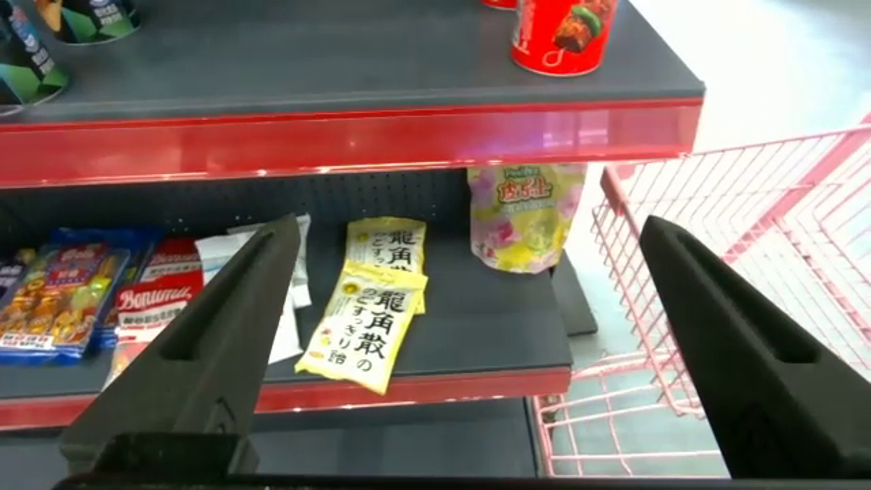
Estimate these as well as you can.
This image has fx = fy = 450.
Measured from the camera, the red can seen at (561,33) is 0.288 m away.
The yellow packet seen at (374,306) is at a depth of 0.647 m.
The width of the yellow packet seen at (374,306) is 0.120 m.
